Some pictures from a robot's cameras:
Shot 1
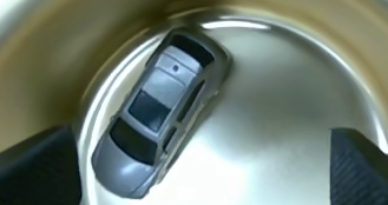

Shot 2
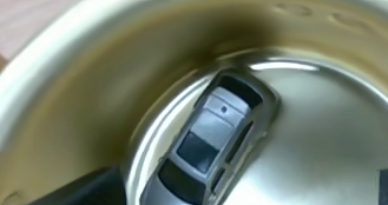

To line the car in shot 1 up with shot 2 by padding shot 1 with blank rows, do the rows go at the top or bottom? Top.
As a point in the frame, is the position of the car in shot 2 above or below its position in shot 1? Below.
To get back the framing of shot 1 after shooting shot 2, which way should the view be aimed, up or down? Down.
